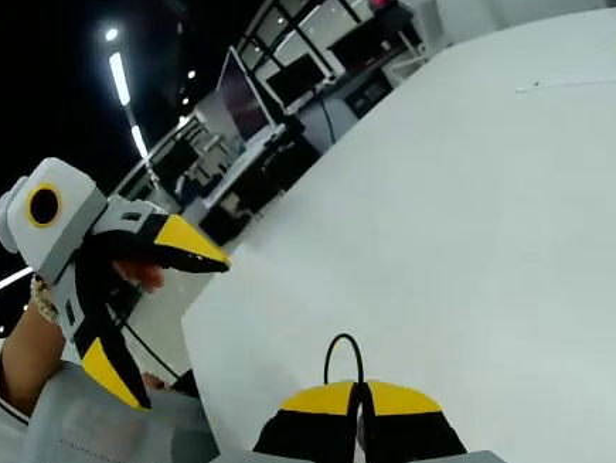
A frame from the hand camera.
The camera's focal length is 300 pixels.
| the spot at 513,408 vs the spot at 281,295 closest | spot at 513,408 |
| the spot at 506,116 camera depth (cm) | 29.5 |
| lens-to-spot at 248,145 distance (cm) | 91.7 |
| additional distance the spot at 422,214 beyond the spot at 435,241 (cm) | 4.0 |
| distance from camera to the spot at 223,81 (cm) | 79.6 |
